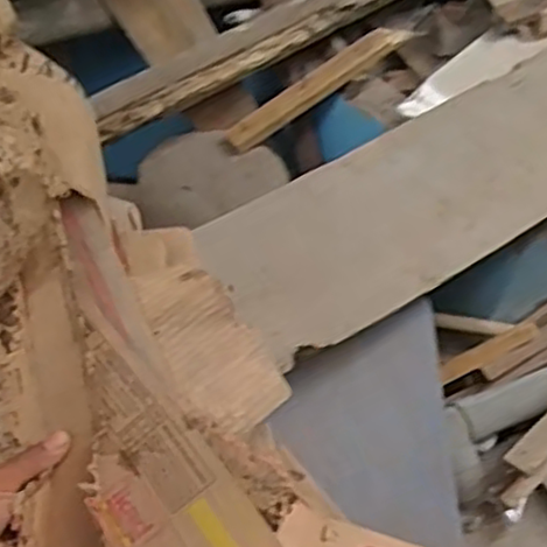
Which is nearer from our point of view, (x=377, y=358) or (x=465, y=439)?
(x=377, y=358)

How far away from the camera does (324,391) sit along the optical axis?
4.551 ft

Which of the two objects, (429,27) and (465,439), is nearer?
(465,439)

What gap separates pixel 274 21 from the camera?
1.897 meters

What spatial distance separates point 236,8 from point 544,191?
922 millimetres

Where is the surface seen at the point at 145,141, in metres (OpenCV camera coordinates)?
(-0.300, -0.305, 1.865)

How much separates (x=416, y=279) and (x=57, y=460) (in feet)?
2.761

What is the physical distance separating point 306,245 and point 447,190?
30.6cm

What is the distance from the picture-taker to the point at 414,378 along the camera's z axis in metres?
1.385

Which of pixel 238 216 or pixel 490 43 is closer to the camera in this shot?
pixel 238 216

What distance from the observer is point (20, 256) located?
610 mm

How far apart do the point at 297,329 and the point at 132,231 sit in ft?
1.787

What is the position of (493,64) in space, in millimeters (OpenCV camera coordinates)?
(476, -449, 1760)

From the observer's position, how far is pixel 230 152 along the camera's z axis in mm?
1908

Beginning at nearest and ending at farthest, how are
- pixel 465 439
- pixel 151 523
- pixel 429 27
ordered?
pixel 151 523 < pixel 465 439 < pixel 429 27

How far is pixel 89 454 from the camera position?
0.603 metres

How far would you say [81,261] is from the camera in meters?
0.669

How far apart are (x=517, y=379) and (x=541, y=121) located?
1.915 ft

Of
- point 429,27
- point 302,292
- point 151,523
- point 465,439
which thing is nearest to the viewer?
point 151,523

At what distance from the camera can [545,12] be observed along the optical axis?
1.903 metres

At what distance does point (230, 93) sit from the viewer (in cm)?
196.7

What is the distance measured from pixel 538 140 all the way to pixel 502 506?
2.471 ft

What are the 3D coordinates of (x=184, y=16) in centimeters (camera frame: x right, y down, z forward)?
(-20.2, -58.1, 184.2)
